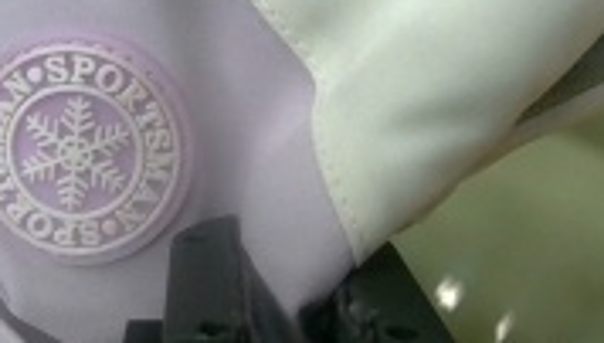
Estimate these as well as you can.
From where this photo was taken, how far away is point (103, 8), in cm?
8.8
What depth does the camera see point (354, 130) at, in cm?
8.9
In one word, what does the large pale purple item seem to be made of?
Fabric
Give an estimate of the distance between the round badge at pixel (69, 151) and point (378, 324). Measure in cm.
4.2
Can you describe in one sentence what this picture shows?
A close-up of purple and whitish material with a round snowflake emblem, with dark gripper jaws at the bottom and a shiny greenish surface to the right.
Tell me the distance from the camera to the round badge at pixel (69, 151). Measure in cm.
8.9
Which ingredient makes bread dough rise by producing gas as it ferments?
Yeast
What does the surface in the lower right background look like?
A shiny, greenish surface
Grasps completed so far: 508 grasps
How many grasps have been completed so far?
508 grasps
